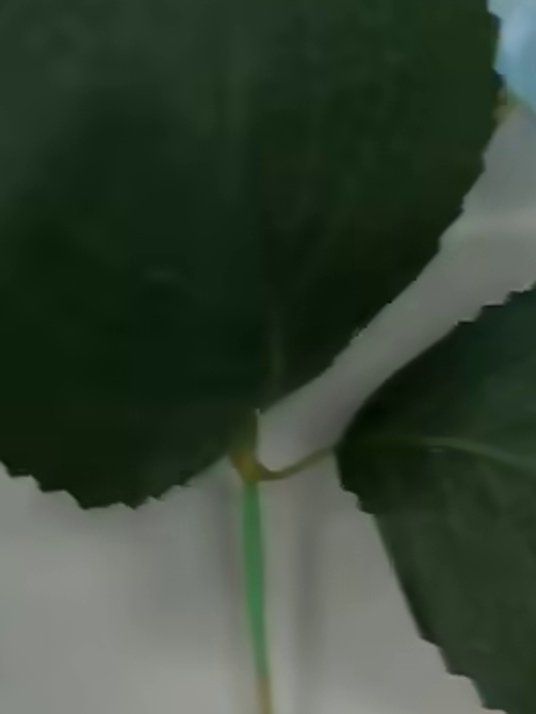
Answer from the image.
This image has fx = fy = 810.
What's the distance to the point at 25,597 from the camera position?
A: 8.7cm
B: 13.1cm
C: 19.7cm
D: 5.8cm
C
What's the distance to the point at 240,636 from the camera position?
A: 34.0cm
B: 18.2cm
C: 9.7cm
B
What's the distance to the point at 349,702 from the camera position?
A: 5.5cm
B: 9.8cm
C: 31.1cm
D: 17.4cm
D
